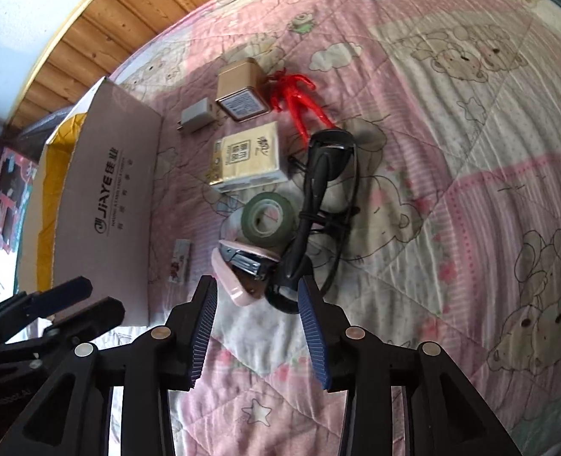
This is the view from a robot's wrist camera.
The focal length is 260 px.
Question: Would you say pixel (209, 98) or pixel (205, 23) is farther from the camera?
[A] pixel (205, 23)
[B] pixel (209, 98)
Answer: [A]

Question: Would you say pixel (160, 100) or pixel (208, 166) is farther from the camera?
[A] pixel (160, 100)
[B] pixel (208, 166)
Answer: [A]

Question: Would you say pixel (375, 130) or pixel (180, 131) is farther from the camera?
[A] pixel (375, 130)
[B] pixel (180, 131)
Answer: [B]

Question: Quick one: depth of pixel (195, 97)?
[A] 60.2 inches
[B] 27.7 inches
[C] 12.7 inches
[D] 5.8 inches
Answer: [C]

